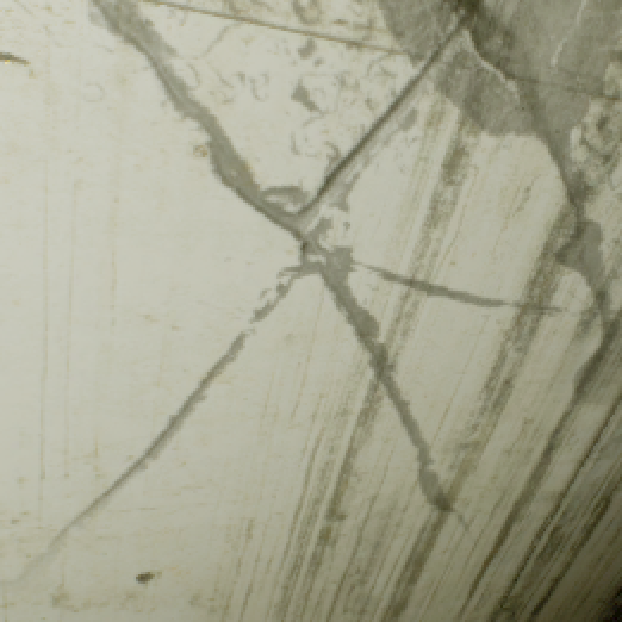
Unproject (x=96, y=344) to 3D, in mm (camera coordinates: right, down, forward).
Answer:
(-496, 82, 2040)

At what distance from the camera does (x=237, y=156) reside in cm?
177

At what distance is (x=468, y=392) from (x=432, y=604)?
1304mm

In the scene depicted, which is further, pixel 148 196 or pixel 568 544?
pixel 568 544

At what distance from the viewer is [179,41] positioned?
5.24 feet

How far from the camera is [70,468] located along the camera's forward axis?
230 cm

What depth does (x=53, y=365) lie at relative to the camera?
206 centimetres

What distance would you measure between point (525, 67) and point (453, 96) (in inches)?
7.3

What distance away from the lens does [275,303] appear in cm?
206

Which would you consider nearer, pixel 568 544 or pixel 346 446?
pixel 346 446

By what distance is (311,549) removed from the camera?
9.18 feet

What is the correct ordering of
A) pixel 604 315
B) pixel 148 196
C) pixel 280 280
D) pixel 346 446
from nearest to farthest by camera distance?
pixel 148 196 < pixel 280 280 < pixel 604 315 < pixel 346 446

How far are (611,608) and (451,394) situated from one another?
2170 millimetres

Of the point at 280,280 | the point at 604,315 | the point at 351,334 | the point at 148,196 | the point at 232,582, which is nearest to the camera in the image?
the point at 148,196

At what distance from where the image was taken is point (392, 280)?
2.07 m

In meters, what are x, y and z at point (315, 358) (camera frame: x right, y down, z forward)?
(0.03, 0.13, 2.21)

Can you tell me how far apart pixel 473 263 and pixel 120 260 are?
2.92 feet

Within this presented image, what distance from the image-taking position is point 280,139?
1.76 metres

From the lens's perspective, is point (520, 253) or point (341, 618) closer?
point (520, 253)

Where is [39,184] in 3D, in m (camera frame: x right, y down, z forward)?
(-0.53, -0.26, 1.75)

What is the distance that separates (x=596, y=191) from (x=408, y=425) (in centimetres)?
97

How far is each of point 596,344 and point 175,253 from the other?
4.49ft

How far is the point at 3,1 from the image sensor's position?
1.51 meters
